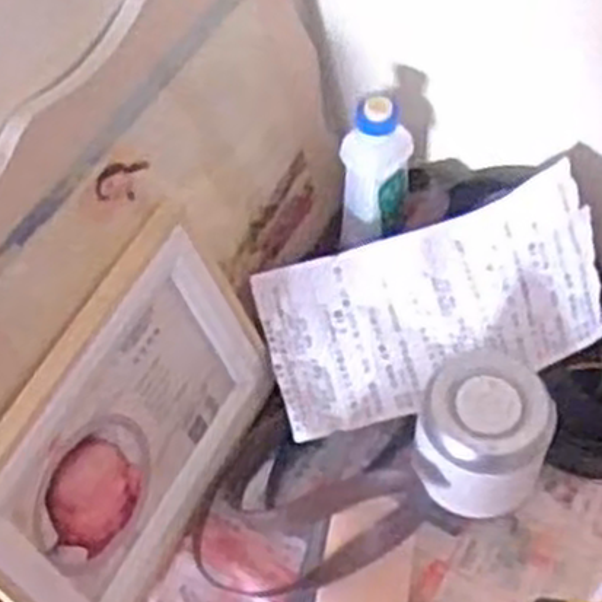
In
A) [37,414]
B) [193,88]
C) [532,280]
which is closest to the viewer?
[37,414]

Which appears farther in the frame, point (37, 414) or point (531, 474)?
point (531, 474)

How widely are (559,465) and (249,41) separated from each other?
312 mm

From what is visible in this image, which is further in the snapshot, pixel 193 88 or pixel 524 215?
pixel 524 215

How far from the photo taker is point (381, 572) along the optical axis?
25.14 inches

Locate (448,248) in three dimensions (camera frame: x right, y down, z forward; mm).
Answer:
(92, -33, 713)

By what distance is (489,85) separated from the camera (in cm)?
69.7

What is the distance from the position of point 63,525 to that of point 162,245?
157 mm

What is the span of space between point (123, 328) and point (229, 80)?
15.9cm

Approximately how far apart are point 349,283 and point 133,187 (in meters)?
0.18

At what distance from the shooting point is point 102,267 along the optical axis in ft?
1.91

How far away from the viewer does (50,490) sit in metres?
0.58

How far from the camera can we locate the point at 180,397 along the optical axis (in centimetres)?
65.3

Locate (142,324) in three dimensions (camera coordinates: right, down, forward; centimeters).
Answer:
(-8.6, 1.3, 60.5)

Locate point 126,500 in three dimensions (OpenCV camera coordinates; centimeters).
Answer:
(-9.9, 11.3, 63.3)

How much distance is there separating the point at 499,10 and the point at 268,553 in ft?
1.14

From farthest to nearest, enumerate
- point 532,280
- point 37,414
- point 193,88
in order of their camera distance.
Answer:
1. point 532,280
2. point 193,88
3. point 37,414

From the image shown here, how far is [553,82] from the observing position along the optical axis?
2.230 ft

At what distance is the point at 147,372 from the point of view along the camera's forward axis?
62.2 centimetres

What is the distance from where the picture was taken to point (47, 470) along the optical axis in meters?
0.57

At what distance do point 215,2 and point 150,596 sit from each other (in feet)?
1.12

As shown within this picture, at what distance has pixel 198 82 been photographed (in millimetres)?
614

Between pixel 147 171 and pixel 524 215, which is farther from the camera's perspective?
pixel 524 215
